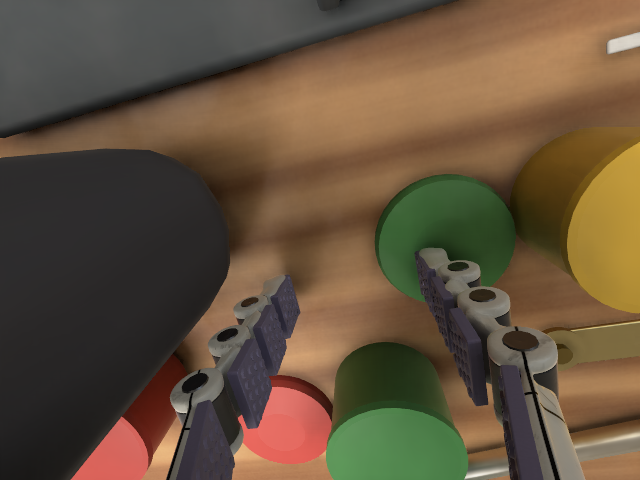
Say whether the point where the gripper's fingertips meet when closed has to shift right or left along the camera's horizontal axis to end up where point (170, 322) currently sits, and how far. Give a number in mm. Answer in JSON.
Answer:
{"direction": "left", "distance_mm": 60}

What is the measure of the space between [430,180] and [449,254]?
36 mm

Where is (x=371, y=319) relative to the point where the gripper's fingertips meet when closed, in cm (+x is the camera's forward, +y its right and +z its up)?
(3.7, 1.3, -1.7)

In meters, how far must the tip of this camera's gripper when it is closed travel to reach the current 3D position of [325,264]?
0.034

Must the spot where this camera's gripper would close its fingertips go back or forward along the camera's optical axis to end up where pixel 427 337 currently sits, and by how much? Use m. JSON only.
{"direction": "forward", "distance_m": 0.037}

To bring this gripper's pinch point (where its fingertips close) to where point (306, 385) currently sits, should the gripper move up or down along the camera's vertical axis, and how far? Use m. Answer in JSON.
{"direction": "down", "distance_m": 0.061}

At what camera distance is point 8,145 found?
0.172 meters

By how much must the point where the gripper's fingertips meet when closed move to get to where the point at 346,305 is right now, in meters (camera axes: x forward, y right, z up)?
(0.035, -0.001, -0.009)

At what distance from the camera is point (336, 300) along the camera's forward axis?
0.181 meters

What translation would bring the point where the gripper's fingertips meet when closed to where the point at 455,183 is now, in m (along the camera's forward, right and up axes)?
(0.000, 0.045, 0.052)

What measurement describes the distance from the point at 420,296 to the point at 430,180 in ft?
0.190

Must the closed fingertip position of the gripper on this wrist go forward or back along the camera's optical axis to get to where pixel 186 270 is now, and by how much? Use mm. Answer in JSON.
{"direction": "back", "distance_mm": 40}

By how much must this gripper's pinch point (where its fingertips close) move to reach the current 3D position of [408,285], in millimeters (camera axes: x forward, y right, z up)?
(18, 29, 4)

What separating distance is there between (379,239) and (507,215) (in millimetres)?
58

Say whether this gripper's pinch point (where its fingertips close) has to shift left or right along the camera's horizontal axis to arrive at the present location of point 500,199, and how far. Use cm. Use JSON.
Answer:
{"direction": "right", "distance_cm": 6.6}

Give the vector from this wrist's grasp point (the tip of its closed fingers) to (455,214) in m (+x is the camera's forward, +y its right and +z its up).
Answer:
(0.002, 0.046, 0.038)

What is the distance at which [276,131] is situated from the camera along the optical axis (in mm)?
156

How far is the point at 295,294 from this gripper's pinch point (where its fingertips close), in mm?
34

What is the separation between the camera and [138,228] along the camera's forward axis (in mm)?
92

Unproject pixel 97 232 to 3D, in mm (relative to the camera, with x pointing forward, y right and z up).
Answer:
(79, -53, 2)
